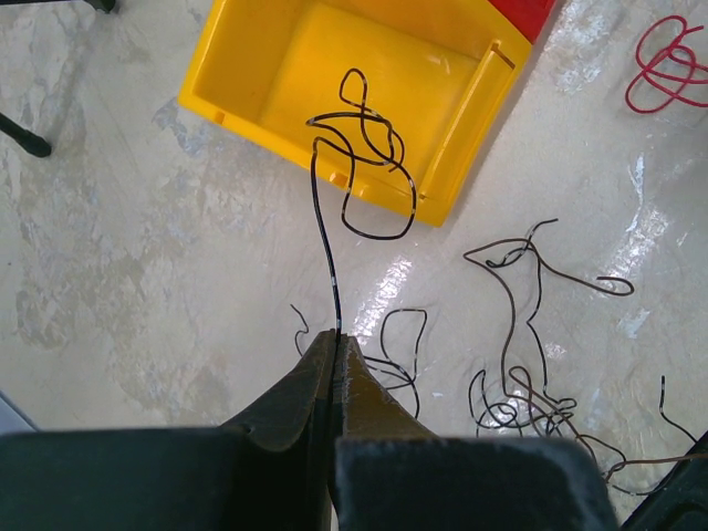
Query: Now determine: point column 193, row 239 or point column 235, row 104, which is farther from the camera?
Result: Point column 193, row 239
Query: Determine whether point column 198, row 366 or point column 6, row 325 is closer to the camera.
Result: Point column 198, row 366
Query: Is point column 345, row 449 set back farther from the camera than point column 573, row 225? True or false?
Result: False
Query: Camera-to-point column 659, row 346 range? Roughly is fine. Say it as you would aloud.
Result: Twenty-seven centimetres
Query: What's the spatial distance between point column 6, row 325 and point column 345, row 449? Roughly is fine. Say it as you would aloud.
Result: Fifty-six centimetres
